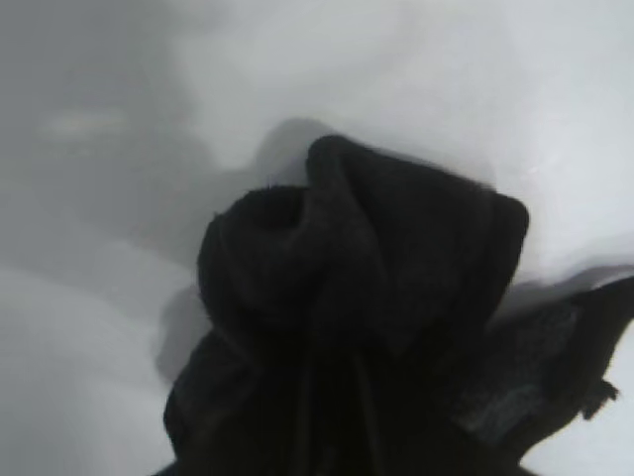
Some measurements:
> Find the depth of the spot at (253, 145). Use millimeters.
130 millimeters
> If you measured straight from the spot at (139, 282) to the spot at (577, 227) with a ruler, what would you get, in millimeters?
117 millimeters
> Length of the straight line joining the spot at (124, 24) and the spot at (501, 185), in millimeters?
102 millimeters
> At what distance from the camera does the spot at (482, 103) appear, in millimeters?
126 millimeters
